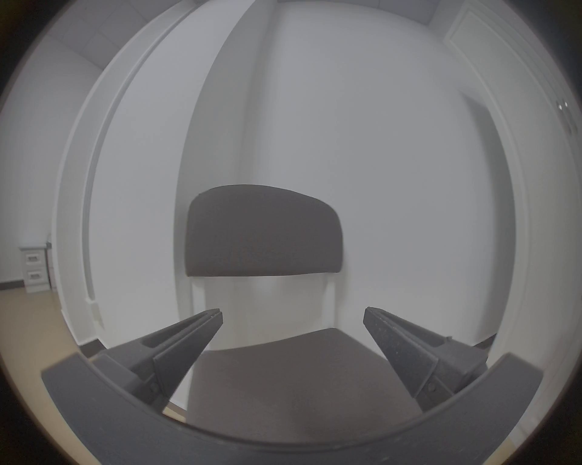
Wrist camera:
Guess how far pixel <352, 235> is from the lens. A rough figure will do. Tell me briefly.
Roughly 0.51 m from the viewpoint.
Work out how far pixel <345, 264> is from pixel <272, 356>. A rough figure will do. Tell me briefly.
0.36 m or so.
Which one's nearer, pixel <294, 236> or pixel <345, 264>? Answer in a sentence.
Pixel <294, 236> is nearer the lens.
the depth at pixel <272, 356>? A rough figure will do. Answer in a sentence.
The camera is 0.27 m from pixel <272, 356>.
